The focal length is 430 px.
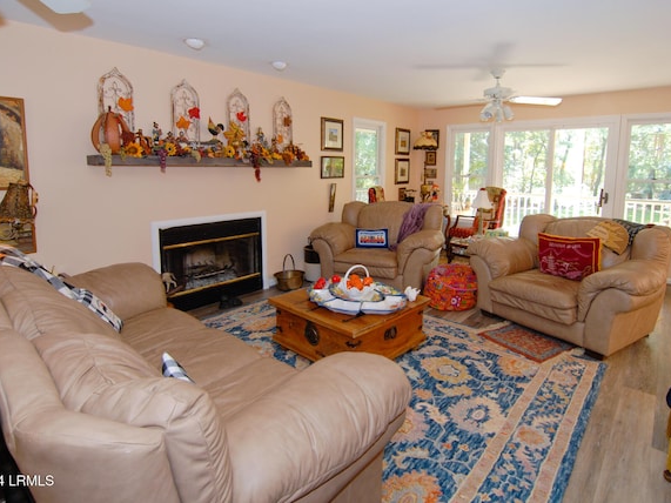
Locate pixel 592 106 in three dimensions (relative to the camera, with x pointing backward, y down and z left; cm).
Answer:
(-539, -184, -327)

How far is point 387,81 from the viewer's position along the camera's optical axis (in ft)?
15.6

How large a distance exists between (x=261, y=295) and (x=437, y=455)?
9.50 ft

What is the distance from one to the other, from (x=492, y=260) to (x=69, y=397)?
11.1 ft

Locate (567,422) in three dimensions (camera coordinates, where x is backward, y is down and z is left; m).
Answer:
(-2.29, 0.92, -1.25)

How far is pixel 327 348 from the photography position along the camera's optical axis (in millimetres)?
2772

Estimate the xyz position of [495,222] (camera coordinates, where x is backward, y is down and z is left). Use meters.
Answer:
(-5.85, -0.40, -2.20)

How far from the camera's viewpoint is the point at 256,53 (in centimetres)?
367

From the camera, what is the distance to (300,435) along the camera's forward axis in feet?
3.70

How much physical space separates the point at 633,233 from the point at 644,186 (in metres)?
2.25

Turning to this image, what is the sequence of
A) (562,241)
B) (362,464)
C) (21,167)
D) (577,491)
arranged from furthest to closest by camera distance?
(562,241) → (21,167) → (577,491) → (362,464)

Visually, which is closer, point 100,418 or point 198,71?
point 100,418

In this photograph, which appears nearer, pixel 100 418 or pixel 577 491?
pixel 100 418

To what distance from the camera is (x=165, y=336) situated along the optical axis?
7.23 feet

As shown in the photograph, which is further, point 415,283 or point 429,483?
point 415,283

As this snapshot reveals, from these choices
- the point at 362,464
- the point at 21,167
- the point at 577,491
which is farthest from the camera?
the point at 21,167

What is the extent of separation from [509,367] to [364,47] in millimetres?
2683

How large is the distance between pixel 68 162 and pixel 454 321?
337cm

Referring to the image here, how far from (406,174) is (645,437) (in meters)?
5.24

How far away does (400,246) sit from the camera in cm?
440

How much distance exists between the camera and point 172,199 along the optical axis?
3891 mm

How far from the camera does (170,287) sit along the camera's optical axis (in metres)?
3.65

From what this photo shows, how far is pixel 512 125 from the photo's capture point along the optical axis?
20.1 ft
